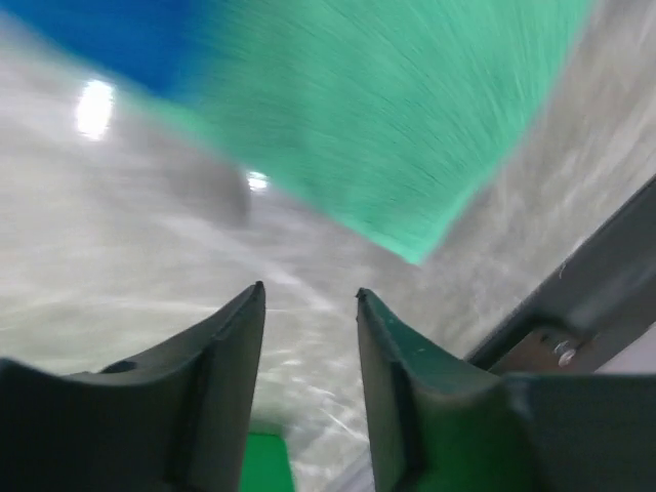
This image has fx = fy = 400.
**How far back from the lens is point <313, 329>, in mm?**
217 mm.

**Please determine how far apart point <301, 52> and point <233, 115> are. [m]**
0.031 m.

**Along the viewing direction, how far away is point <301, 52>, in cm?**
12.8 cm.

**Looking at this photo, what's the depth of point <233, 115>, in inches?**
5.3 in.

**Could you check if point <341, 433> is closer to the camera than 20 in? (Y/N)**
Y.

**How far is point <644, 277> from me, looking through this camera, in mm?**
246 mm.

